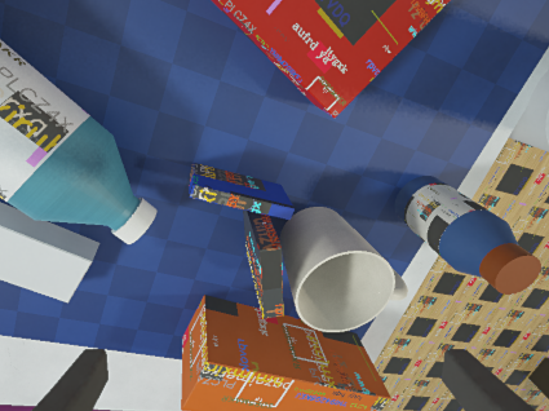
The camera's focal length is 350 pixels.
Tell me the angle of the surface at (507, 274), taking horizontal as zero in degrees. 1
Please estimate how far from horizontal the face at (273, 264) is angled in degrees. 0
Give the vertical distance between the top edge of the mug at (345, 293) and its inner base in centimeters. 6.9
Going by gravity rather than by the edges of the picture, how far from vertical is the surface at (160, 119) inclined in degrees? 90
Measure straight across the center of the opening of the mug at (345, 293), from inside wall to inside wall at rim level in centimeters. 6.9
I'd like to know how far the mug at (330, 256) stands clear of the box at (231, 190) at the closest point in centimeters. 2.2
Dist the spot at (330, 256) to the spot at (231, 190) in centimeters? 7.8
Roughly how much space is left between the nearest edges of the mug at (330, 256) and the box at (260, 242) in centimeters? 1.0
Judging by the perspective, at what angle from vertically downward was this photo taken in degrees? 31
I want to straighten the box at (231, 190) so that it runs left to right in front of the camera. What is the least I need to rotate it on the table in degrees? 21
